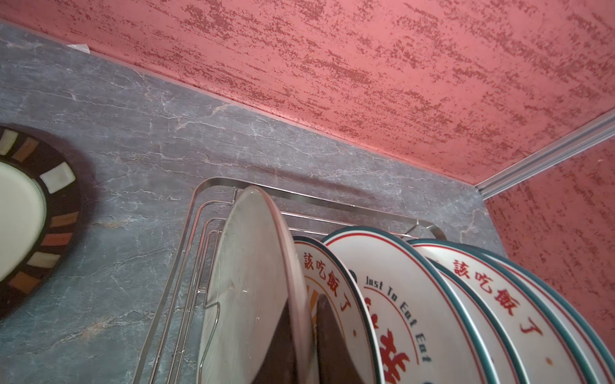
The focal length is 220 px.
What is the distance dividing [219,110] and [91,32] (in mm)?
227

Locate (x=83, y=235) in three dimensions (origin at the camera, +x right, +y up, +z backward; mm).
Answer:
(-241, -50, -237)

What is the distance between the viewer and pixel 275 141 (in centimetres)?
40.8

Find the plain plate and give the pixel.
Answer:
(246,283)

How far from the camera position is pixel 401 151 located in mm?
540

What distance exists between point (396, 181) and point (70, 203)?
20.48 inches

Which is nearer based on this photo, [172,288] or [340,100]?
[172,288]

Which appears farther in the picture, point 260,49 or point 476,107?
point 476,107

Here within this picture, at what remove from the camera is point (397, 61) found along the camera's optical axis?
14.38 inches

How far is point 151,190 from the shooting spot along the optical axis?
0.937ft

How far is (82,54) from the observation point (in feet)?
1.14

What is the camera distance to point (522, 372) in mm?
137

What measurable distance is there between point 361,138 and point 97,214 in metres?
0.48

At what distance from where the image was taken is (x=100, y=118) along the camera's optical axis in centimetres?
30.7

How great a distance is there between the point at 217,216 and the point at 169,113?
18.8 centimetres

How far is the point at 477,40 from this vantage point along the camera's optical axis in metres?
0.34

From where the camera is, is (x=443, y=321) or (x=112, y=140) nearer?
(x=443, y=321)

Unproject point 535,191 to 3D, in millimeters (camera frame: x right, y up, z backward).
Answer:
(580, -11, -539)

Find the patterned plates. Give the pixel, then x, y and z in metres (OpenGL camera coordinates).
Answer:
(399, 299), at (0.070, -0.077, -0.157)
